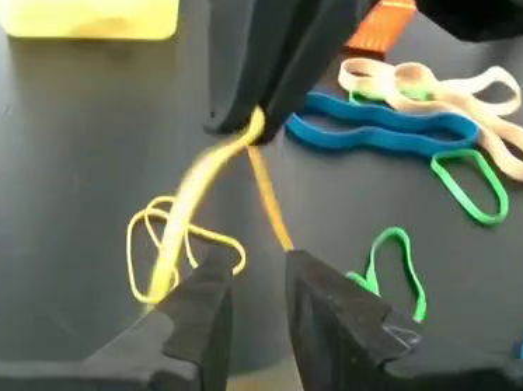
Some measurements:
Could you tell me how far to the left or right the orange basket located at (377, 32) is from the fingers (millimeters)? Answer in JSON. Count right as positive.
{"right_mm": 142}
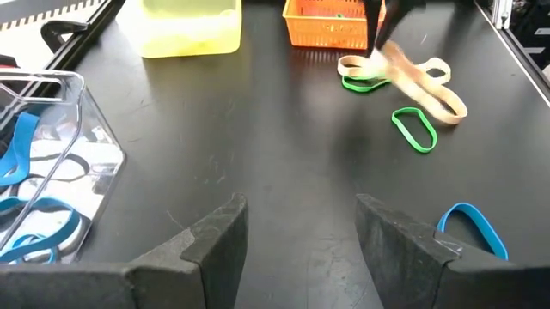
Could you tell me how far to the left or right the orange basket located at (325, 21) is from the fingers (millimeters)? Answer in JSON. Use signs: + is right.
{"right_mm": 60}
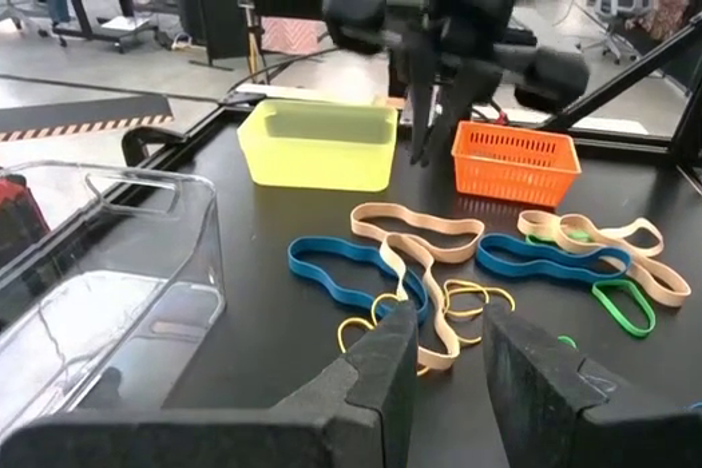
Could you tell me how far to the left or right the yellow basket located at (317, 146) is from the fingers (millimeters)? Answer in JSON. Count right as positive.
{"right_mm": -121}
